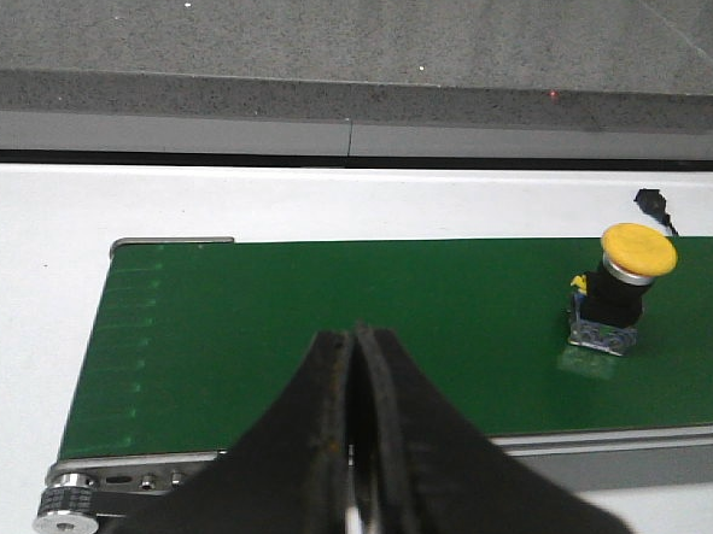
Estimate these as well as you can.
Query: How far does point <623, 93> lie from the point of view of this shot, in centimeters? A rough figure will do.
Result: 55
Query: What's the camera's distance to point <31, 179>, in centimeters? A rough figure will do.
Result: 53
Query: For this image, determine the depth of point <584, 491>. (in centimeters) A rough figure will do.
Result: 37
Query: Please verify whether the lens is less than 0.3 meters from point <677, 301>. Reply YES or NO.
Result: NO
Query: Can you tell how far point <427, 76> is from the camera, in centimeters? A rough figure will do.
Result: 54
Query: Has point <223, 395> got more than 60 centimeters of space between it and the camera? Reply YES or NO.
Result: NO
